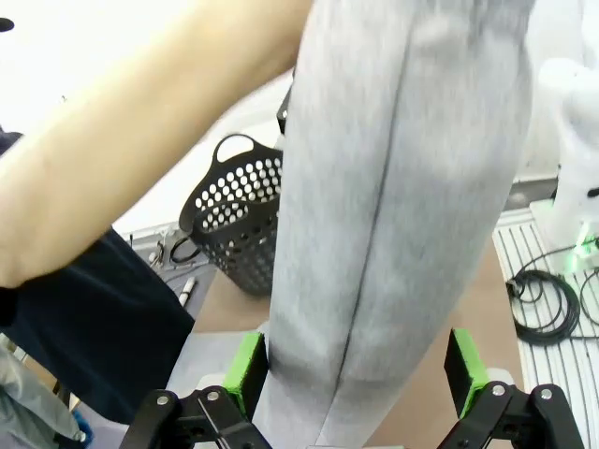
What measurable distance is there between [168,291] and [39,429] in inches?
66.06

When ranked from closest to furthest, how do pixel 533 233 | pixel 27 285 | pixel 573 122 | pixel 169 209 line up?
pixel 27 285 → pixel 573 122 → pixel 533 233 → pixel 169 209

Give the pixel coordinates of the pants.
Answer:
[402,187]

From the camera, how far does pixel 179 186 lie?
1.22 m

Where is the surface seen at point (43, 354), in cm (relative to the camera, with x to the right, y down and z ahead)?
(-41.2, 20.3, 40.9)

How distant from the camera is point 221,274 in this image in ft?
2.41

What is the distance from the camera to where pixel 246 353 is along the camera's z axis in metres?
0.12

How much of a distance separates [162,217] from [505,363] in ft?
3.44

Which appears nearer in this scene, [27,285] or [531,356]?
[27,285]

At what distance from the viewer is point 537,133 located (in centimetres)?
142.1

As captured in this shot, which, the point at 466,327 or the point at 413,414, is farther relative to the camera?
the point at 466,327

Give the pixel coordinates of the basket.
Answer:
(233, 219)

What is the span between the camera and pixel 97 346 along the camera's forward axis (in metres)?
0.46

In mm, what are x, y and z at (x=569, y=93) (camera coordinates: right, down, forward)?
(486, -243, 429)

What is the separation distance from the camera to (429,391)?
15.72 inches

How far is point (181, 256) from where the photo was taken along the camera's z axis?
2392 mm

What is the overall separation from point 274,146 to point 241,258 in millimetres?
708

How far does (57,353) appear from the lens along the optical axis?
419 mm

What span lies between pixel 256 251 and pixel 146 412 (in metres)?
0.47
